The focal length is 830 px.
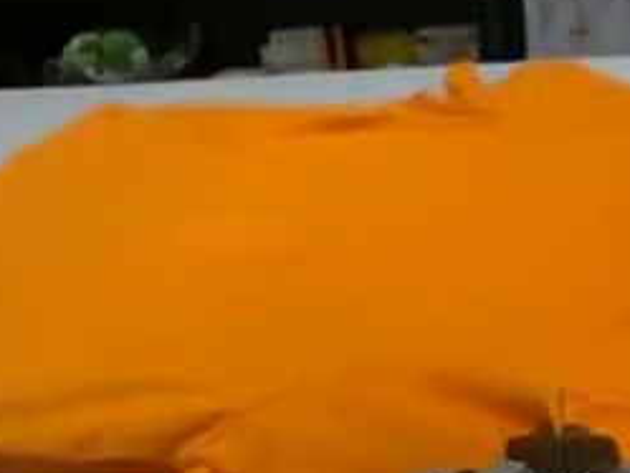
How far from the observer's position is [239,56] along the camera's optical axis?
229.2 cm

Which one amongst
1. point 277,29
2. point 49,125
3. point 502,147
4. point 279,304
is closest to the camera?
point 279,304

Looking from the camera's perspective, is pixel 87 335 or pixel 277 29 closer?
pixel 87 335

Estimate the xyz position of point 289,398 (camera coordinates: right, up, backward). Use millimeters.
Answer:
(-8, -60, -320)

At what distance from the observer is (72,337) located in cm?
41.2

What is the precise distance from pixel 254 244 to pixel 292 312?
0.080 meters

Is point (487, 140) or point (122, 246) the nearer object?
point (122, 246)

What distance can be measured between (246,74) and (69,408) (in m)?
1.776

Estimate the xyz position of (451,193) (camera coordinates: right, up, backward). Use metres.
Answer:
(0.080, 0.025, -0.479)

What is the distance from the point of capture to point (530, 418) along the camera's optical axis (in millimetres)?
284

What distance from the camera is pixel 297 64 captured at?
210.9cm

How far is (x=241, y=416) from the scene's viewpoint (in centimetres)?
32.1

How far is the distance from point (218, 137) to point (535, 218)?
26.6 cm

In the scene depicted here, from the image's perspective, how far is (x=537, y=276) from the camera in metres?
0.378

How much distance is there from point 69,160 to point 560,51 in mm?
1280

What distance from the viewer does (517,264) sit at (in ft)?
1.284

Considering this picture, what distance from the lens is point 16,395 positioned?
37.4cm

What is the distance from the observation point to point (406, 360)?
12.92 inches

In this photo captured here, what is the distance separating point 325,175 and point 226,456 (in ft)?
0.877

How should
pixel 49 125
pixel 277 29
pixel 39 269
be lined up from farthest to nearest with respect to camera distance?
pixel 277 29
pixel 49 125
pixel 39 269

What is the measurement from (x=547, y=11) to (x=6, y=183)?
1292 mm

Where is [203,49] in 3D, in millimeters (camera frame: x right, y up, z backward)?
(-274, 490, -2308)
